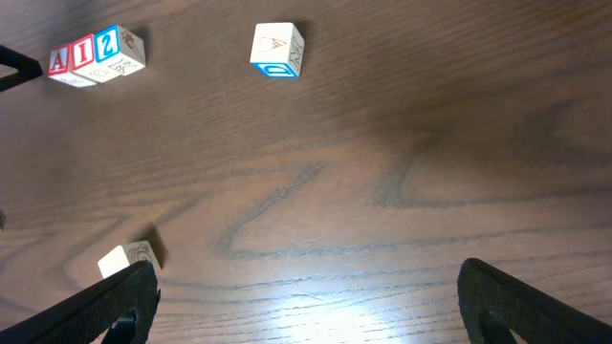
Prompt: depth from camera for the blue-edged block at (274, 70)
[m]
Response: 0.237

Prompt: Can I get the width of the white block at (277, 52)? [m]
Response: 0.038

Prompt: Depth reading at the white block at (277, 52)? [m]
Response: 0.223

